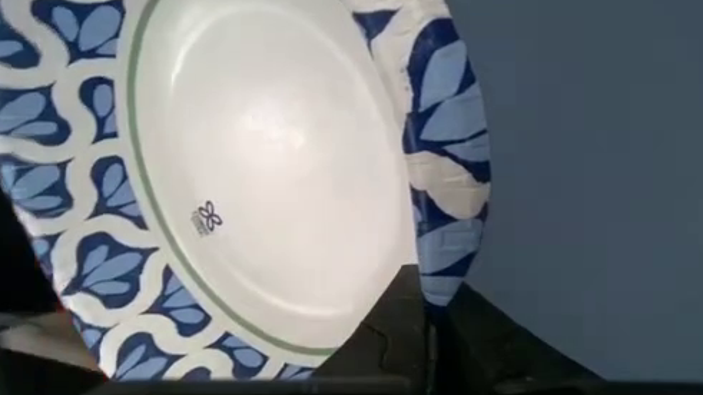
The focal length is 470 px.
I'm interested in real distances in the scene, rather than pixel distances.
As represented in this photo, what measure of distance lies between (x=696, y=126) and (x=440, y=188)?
6.88 inches

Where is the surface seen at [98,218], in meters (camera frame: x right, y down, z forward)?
(-0.094, 0.008, 0.177)

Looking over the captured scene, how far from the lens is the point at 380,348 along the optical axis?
67mm

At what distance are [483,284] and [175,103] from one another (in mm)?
171

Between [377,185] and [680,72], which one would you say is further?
[680,72]

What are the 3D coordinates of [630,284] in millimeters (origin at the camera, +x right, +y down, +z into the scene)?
(132, 41, 210)

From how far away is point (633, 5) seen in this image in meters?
0.20

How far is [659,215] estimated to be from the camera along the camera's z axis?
0.659ft

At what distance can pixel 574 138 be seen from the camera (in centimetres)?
21.5

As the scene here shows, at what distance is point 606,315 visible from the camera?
0.709ft

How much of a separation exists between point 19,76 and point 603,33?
231mm

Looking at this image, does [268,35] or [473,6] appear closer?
[268,35]

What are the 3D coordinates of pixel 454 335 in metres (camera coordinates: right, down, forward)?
(0.017, 0.023, 0.075)

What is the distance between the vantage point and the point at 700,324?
19.8cm

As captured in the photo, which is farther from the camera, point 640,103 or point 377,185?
point 640,103

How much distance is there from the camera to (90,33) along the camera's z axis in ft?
0.53

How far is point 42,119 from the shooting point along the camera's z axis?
0.17 metres

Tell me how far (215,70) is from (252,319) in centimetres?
8.9

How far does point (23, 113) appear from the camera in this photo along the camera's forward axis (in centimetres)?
16.4

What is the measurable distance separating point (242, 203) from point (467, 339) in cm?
11.7

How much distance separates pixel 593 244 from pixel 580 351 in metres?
0.06
